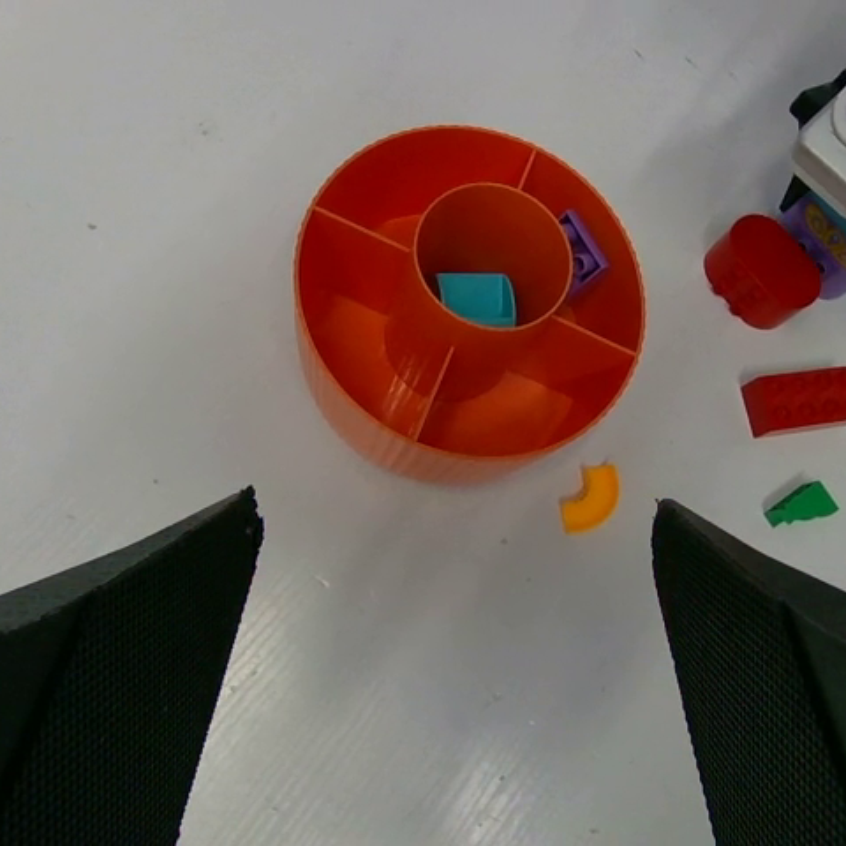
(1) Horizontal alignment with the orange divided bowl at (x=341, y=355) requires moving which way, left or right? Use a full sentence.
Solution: In the photo, the orange divided bowl at (x=341, y=355) is found to the left of the gripper.
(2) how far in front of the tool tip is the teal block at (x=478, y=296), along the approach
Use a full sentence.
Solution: Ignoring sideways offset, the teal block at (x=478, y=296) is ahead of the fingertips along the gripper's axis by 15.0 cm.
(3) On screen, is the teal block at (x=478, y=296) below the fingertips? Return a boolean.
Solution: False.
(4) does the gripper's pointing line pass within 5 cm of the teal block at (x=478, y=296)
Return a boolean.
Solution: False
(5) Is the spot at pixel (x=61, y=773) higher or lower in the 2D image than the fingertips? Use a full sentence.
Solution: The spot at pixel (x=61, y=773) is lower in the 2D image.
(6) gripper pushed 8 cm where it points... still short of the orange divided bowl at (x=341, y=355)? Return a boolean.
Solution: True
